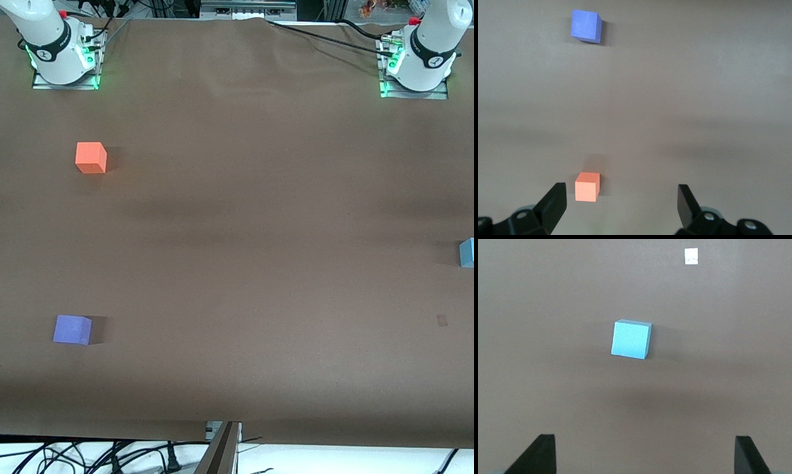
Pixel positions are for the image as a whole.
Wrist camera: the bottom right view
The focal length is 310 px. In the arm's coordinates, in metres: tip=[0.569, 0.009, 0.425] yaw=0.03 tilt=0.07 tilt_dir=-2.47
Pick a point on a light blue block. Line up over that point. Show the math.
Light blue block: pixel (631, 338)
Where the gripper would land: (673, 330)
Gap right in the picture: about -0.071 m
Gap up in the picture: about -0.006 m
Picture right, in the arm's axes = (cos(yaw), sin(yaw)) = (cos(0.03), sin(0.03)) = (1.000, 0.030)
Picture up, in the arm's axes = (-sin(yaw), cos(yaw)) = (-0.030, 1.000)
Move = gap right * picture right + gap up * picture up = -0.071 * (1.000, 0.030) + (-0.006) * (-0.030, 1.000) = (-0.071, -0.008) m
New position = tip + move = (0.569, 0.009) + (-0.071, -0.008) = (0.498, 0.001) m
Distance to move = sqrt((-0.071)^2 + (-0.008)^2) = 0.071 m
Already lined up (within 0.02 m)? 0.071 >= 0.02, so no
